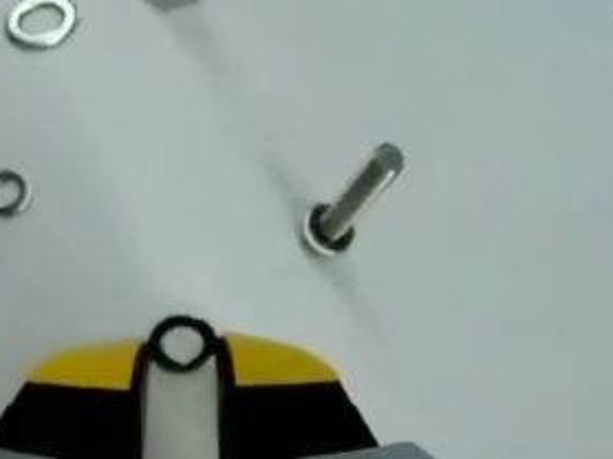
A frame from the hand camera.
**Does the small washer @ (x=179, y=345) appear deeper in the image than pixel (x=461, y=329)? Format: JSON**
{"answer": false}

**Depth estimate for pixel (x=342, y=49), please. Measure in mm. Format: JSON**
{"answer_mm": 211}

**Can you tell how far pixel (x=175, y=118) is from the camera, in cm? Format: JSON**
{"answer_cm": 17.6}

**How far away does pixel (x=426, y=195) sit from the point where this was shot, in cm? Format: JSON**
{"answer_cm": 19.4}

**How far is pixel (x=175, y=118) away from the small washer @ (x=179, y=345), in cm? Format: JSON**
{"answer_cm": 9.0}

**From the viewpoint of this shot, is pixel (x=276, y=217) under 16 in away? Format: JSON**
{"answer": true}

